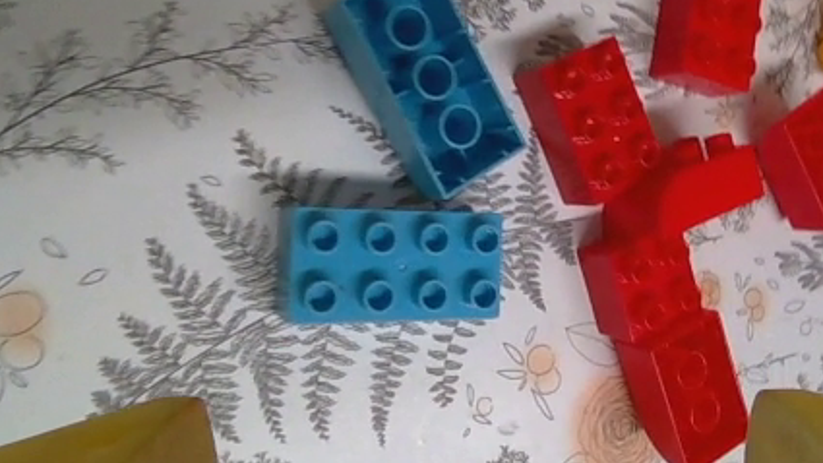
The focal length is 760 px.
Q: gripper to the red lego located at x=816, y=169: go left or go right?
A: right
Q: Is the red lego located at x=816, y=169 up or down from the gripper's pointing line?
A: down
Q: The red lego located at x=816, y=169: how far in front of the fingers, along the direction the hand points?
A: 181 mm
